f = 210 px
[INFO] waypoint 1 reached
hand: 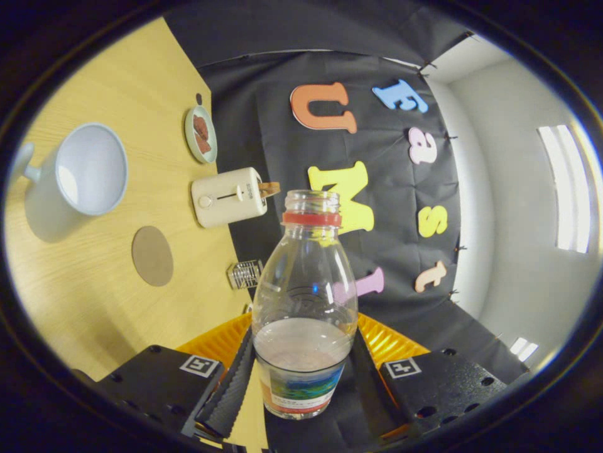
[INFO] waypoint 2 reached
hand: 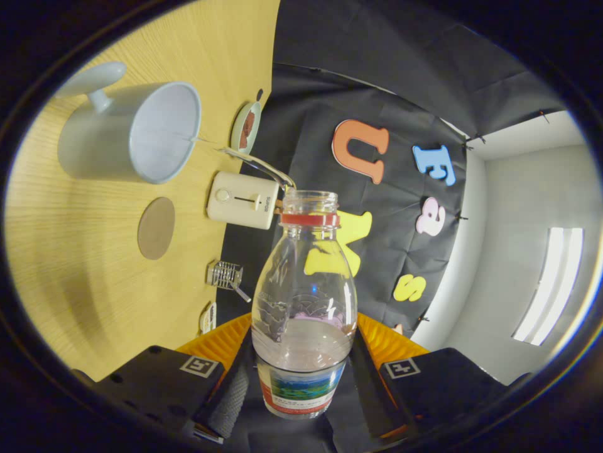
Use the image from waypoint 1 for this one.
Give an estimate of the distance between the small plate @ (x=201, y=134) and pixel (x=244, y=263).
Just about 461 mm.

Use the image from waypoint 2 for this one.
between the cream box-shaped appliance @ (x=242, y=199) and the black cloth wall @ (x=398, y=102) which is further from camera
The black cloth wall is farther.

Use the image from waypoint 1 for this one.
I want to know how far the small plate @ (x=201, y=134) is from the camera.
It's about 505 mm away.

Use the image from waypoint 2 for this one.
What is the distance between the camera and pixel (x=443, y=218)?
About 1101 mm.

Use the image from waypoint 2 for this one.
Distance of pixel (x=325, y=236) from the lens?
Looks like 98 mm.

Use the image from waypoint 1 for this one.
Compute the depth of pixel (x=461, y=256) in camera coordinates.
It's about 1213 mm away.

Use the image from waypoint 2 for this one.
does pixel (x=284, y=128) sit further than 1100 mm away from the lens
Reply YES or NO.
NO.

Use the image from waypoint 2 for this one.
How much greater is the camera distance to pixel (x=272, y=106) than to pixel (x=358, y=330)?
Roughly 653 mm.

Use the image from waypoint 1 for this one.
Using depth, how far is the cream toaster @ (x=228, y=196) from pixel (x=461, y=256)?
Around 1622 mm.

